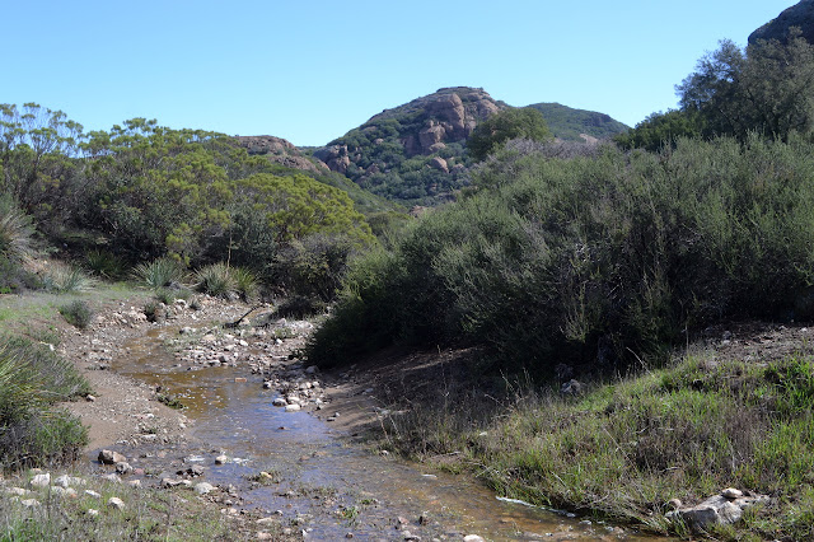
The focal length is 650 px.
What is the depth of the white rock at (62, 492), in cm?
529.5
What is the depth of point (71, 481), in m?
5.754
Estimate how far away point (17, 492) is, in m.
5.090
